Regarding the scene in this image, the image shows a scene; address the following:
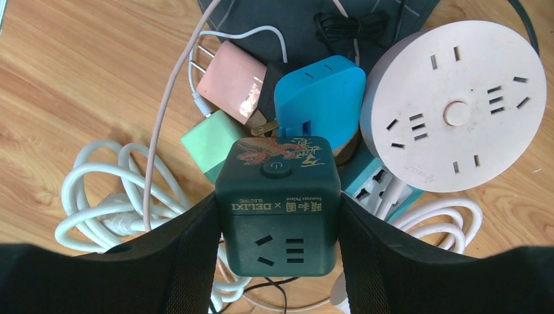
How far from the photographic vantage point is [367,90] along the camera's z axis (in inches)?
6.81

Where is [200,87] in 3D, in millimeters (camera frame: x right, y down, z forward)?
(-57, -50, 198)

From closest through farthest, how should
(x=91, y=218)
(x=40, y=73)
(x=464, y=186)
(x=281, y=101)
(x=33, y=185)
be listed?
(x=281, y=101) < (x=464, y=186) < (x=91, y=218) < (x=40, y=73) < (x=33, y=185)

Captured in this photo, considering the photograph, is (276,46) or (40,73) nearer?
(276,46)

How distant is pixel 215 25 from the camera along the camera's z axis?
0.622 ft

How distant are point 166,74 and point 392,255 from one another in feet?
0.69

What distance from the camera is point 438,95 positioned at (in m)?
0.16

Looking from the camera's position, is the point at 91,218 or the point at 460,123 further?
the point at 91,218

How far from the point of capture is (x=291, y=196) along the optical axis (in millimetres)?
115

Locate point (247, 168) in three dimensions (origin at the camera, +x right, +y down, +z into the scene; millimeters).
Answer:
(-15, 4, 127)

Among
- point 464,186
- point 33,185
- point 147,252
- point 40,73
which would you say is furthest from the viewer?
point 33,185

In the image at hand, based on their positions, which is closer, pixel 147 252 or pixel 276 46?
pixel 147 252

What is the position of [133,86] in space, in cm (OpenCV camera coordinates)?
(-11.7, -5.8, 22.1)

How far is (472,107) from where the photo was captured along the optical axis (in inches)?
6.38

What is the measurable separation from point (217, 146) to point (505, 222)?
0.26 meters

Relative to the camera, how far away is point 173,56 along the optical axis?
0.21 m

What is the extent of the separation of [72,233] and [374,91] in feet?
0.86

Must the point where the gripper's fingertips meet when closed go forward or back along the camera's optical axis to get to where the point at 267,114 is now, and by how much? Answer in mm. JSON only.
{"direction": "forward", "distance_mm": 36}

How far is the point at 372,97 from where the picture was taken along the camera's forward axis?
6.51 inches

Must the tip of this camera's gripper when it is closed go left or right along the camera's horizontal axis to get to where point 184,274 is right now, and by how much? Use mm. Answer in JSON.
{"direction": "left", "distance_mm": 27}

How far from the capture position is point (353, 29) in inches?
7.17

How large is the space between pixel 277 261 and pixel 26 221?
0.27 metres

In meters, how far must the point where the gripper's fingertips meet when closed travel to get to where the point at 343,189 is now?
0.08

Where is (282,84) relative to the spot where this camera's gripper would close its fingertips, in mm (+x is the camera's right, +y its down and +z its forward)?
(1, -59, 5)

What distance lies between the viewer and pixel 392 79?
159 mm

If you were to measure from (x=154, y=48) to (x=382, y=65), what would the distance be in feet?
0.54

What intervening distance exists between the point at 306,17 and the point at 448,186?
0.468ft
